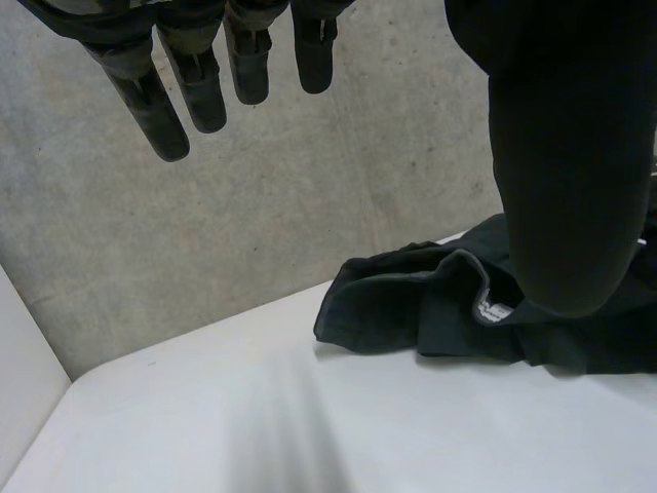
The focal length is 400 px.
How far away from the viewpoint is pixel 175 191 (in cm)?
62.8

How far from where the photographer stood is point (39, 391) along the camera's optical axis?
57.0cm

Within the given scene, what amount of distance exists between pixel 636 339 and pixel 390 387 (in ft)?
0.760

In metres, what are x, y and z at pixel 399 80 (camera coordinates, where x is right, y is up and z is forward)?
(0.116, 0.280, 0.663)

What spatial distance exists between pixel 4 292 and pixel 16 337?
71 millimetres

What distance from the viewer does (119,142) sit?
0.592 metres

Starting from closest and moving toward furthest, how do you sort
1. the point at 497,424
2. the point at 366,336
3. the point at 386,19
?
the point at 497,424
the point at 366,336
the point at 386,19

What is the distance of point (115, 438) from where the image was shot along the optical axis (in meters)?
0.480

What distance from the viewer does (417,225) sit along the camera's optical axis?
2.430 ft

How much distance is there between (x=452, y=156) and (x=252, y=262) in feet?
1.313

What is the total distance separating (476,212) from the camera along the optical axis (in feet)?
2.500

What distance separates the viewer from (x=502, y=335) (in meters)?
0.409

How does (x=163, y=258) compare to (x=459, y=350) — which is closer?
(x=459, y=350)

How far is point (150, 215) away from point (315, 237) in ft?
0.882

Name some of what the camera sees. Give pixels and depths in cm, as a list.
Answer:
- shorts (411, 309): 46.3 cm

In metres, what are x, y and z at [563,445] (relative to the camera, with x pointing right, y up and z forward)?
(0.188, -0.157, 0.321)

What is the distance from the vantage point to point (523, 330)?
0.396 meters

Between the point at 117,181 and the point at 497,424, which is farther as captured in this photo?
the point at 117,181
